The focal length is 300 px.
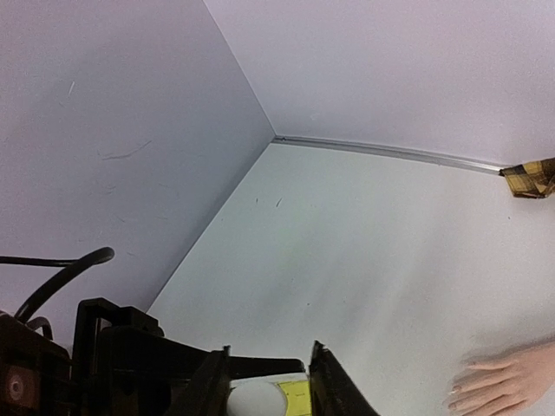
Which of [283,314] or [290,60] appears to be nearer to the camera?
[283,314]

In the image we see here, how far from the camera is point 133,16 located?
482 mm

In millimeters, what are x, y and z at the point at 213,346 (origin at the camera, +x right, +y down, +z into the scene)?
(-108, 258, 516)

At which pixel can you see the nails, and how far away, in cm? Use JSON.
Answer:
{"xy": [456, 389], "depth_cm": 28.9}

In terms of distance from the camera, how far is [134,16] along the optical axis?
0.484 m

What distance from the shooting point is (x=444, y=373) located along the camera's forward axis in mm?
332

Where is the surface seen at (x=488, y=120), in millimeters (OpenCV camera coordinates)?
(420, -172, 455)

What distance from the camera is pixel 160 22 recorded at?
0.532 m

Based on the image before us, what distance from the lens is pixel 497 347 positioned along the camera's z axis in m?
0.315

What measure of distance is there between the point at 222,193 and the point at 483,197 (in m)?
0.615

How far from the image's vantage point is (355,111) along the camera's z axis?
64.9cm

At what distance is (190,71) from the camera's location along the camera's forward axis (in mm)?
623

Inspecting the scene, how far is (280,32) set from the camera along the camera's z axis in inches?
22.53

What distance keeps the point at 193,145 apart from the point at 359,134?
40.3cm

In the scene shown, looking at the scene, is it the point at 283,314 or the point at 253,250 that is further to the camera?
the point at 253,250

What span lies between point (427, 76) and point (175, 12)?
0.550 m

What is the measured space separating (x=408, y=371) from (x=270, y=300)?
0.903ft

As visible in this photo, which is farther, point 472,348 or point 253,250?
point 253,250
